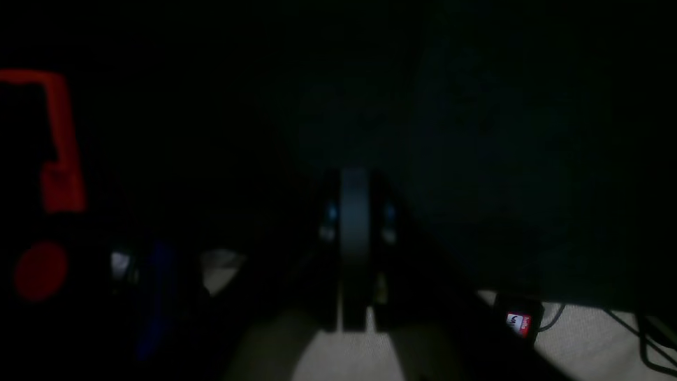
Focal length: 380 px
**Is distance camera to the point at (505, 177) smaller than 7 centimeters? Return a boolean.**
false

